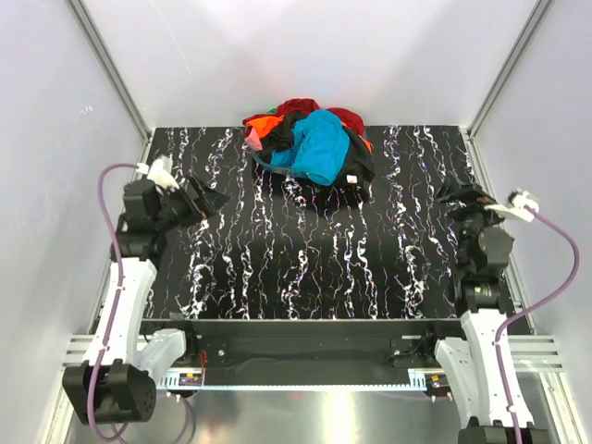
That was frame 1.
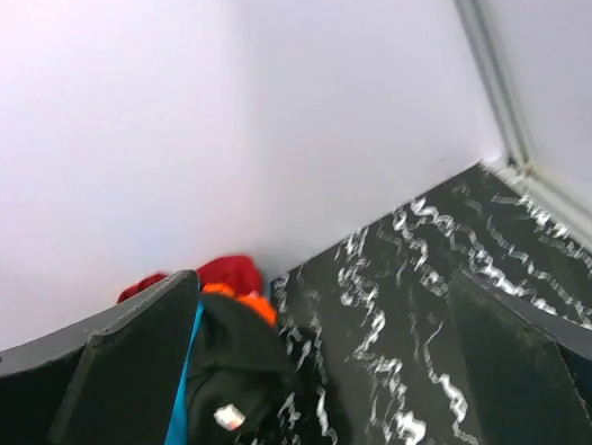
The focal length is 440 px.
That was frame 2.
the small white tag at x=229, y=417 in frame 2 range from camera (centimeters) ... 45
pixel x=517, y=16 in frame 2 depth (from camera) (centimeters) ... 47
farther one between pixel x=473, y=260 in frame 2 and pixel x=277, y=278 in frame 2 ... pixel x=277, y=278 in frame 2
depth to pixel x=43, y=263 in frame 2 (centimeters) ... 68
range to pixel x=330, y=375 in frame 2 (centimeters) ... 53
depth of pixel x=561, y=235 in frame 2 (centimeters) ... 49
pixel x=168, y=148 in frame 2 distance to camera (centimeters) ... 61
